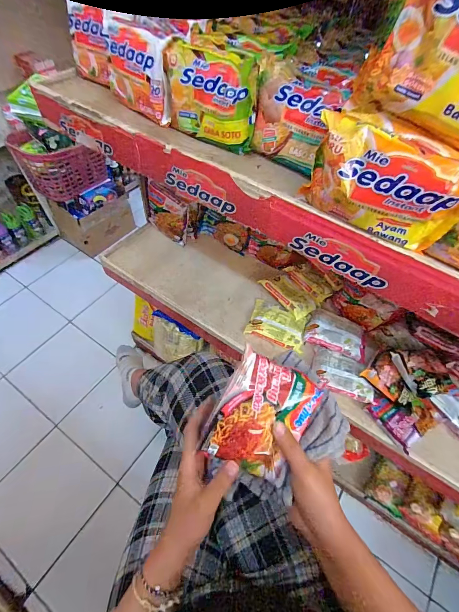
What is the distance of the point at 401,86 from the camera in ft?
0.83

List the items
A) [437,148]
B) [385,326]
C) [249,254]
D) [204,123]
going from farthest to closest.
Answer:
[249,254], [385,326], [204,123], [437,148]

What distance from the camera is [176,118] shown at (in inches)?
16.66

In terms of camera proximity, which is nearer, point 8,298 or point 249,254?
point 249,254

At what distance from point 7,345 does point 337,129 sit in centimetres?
157.8

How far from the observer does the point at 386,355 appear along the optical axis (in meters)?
0.64

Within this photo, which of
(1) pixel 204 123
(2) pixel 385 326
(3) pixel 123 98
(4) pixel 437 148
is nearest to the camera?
(4) pixel 437 148

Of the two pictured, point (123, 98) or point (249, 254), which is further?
point (249, 254)

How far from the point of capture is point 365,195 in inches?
11.11

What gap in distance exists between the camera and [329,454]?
0.32 metres

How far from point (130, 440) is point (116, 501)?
17.9 cm

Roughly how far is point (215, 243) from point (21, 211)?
1086 millimetres

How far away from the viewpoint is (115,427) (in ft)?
3.43

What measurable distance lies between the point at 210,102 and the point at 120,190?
1.18m

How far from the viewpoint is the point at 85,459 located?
98.7 cm

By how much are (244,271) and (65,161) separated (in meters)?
0.87

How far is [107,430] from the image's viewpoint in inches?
40.83

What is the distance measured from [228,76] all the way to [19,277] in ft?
4.78

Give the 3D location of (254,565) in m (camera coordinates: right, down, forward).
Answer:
(0.031, 0.319, 0.367)

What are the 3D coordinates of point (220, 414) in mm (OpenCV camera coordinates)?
(-10, 115, 317)

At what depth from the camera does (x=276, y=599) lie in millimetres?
351

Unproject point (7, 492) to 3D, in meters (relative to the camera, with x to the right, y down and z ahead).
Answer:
(-0.688, 0.577, 0.925)
